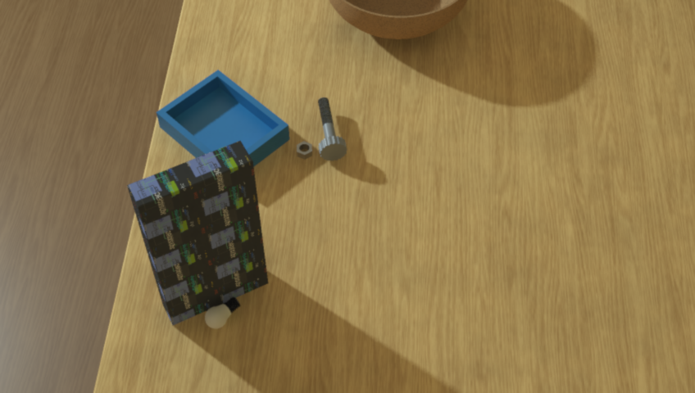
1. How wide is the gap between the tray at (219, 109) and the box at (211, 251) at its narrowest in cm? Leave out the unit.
10
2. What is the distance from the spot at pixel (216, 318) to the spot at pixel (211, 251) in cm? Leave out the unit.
8
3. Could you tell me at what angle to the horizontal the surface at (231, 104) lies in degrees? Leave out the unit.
1
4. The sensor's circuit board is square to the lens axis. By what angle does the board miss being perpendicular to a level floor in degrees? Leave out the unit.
54
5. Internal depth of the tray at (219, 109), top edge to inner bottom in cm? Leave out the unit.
2
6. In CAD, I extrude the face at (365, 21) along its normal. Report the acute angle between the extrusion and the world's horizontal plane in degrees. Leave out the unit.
8
